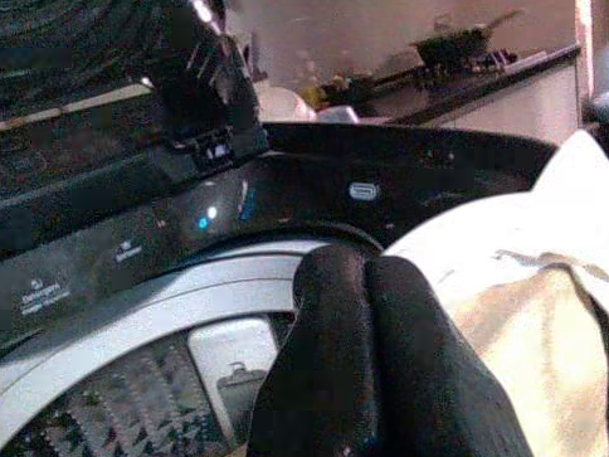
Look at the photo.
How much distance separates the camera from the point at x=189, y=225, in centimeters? Somewhere near 55.1 cm.
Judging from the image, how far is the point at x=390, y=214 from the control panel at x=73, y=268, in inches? I get 11.9 in.
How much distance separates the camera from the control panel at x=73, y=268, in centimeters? 48.2 cm, roughly.
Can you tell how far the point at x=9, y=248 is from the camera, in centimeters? It's 44.7 cm away.
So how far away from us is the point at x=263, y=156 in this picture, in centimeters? About 59.0 cm from the camera.
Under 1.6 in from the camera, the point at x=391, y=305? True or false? false
